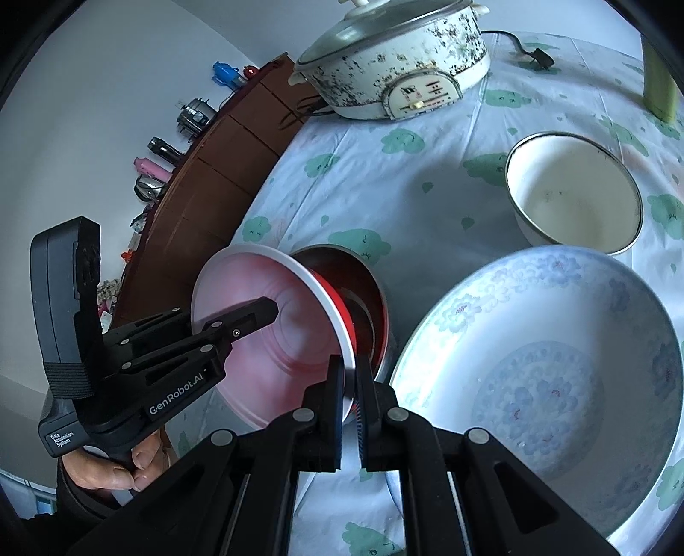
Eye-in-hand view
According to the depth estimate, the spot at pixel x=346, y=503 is 16 cm from the camera.
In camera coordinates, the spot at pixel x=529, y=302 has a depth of 12 cm.
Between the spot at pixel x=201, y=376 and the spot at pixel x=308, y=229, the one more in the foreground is the spot at pixel x=201, y=376.
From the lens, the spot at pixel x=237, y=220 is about 179 cm away.
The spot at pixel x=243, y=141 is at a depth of 158 cm.
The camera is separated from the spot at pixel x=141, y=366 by 10 cm.
